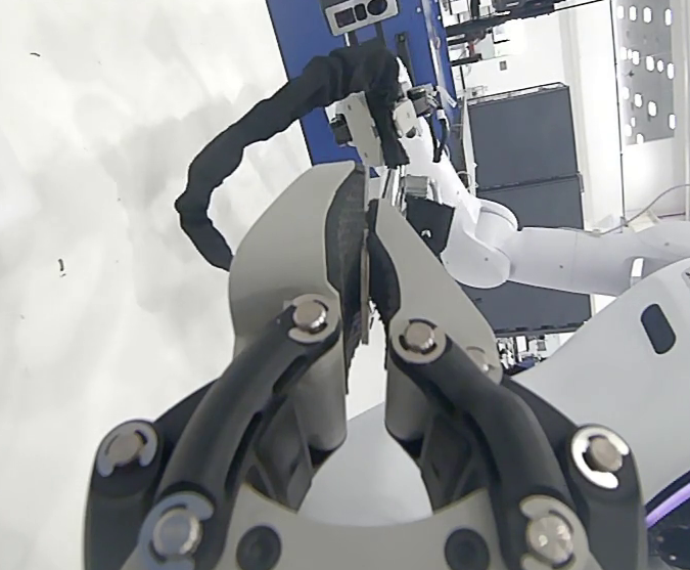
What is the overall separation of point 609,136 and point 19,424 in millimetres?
7355

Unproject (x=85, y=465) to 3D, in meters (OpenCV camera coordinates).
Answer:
(-0.173, 0.119, 0.348)

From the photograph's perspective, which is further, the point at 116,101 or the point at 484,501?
the point at 116,101

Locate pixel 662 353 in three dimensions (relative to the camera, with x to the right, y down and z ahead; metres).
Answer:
(0.284, 0.063, 0.433)

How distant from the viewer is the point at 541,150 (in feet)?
11.98

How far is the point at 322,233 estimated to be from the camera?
0.370 feet

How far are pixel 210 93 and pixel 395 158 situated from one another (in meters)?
0.28

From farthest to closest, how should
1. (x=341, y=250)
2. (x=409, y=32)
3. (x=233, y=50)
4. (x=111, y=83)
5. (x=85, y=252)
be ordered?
(x=409, y=32)
(x=233, y=50)
(x=111, y=83)
(x=85, y=252)
(x=341, y=250)

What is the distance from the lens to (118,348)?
0.38 metres

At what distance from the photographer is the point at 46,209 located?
327 mm

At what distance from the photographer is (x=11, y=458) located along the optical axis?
0.30 metres

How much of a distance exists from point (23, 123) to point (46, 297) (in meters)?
0.12

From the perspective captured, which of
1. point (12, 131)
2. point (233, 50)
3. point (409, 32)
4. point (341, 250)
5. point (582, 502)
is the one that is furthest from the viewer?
point (409, 32)

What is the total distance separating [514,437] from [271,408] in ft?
0.13

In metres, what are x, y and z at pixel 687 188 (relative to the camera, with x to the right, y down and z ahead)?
(4.797, -1.300, 6.416)

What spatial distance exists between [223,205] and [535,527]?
1.685ft

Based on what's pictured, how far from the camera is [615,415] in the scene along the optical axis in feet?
1.46

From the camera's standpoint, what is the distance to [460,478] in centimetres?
8.5

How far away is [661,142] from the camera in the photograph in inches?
246.72

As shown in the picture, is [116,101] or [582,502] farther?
[116,101]

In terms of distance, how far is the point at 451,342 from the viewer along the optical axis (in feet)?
0.30

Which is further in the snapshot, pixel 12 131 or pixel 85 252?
pixel 85 252
